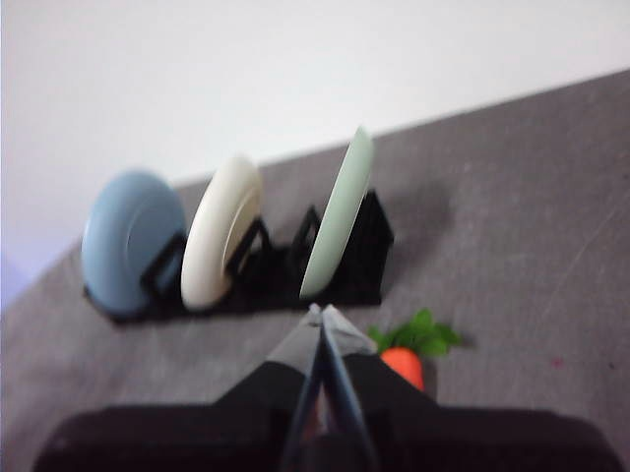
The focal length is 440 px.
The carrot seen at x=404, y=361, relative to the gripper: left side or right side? From what I can see, right.
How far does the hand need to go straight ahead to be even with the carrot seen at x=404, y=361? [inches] Close to 7.4 in.
